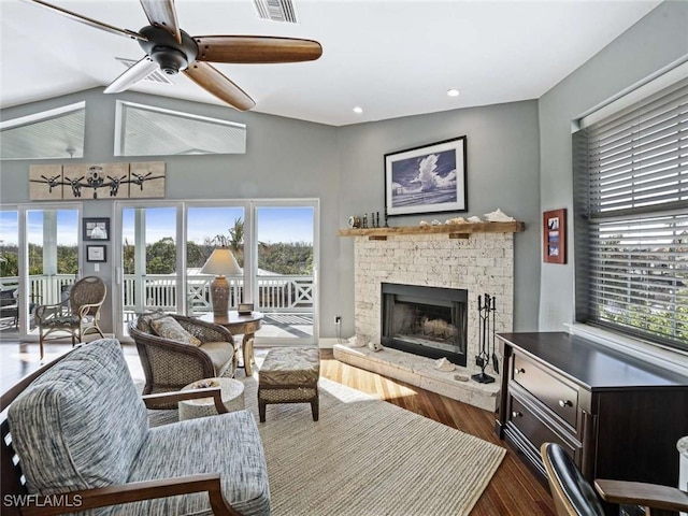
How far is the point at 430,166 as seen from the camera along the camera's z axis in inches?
153

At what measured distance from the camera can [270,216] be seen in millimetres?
4859

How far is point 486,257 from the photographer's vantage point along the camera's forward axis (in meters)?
3.51

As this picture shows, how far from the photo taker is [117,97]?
16.2ft

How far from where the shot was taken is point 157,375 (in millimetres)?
2904

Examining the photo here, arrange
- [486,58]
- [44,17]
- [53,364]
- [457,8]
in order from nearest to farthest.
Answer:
[53,364] < [457,8] < [486,58] < [44,17]

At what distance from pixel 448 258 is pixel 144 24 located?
363 centimetres

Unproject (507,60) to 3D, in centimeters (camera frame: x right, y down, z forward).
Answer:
(128, -154, 275)

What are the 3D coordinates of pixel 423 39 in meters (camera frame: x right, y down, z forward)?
(0.58, -1.62, 2.60)

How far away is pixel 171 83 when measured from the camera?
4277 mm

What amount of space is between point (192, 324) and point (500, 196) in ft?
10.8

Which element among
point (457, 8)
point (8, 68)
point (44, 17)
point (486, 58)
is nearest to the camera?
point (457, 8)

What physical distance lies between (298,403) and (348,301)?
6.13 ft

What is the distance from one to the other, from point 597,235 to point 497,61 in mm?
1555

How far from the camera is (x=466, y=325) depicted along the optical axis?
3643 mm

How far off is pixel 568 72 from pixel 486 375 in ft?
8.68

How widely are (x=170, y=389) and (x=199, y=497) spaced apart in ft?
5.87

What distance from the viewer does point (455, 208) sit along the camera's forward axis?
147 inches

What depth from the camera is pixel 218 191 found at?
4863mm

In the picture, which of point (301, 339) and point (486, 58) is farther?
point (301, 339)

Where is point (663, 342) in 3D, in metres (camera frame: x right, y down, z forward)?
(1.86, 0.49, 2.05)
